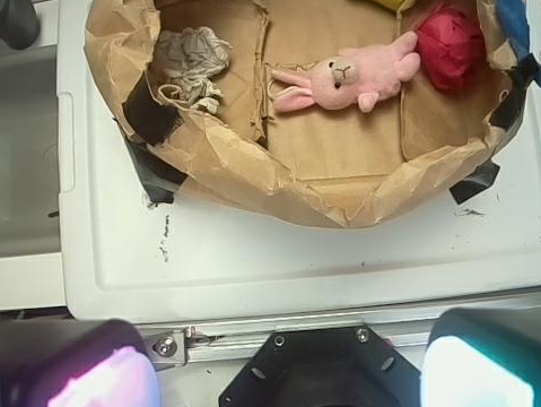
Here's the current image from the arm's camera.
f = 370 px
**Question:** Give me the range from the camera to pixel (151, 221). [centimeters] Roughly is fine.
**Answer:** 29 centimeters.

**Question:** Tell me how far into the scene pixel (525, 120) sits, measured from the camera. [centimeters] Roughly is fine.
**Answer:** 29 centimeters.

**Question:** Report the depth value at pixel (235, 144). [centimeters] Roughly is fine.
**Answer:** 17 centimeters.

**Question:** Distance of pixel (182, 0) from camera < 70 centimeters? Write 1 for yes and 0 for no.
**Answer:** 1

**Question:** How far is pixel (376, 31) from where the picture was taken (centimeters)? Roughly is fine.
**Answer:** 30 centimeters.

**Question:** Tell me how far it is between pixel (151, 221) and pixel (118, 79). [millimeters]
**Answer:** 130 millimeters.

